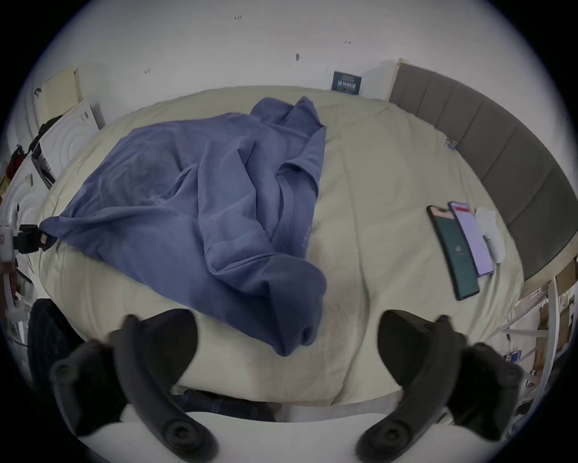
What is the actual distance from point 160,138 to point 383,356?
1.707 ft

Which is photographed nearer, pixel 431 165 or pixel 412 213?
pixel 412 213

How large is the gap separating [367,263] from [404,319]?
11.7 centimetres

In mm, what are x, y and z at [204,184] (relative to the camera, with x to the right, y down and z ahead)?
(-96, -54, 174)

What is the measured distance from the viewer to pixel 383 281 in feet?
0.538

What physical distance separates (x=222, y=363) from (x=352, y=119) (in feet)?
1.846

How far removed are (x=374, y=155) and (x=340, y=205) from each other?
16.9cm

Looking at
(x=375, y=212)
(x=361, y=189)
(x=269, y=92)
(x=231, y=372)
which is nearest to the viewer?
(x=231, y=372)

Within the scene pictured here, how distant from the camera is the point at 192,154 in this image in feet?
0.833

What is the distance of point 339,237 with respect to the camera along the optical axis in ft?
0.623

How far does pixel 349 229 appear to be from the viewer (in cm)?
19.6

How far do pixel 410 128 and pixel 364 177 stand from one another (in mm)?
417

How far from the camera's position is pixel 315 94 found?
1.852 feet

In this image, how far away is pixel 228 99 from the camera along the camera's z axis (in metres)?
0.483

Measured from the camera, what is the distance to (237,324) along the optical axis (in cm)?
12.3

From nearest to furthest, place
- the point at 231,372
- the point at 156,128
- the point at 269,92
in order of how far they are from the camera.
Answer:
the point at 231,372
the point at 156,128
the point at 269,92

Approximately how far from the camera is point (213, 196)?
0.546ft

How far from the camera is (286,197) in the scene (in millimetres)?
197

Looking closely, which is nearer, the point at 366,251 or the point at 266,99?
the point at 366,251

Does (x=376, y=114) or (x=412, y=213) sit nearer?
(x=412, y=213)

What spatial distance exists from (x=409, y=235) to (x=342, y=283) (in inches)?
5.03

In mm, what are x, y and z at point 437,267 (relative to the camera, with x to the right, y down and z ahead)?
(206, 50, 174)

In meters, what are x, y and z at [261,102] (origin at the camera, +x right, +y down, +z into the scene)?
(-0.059, -0.275, 0.293)
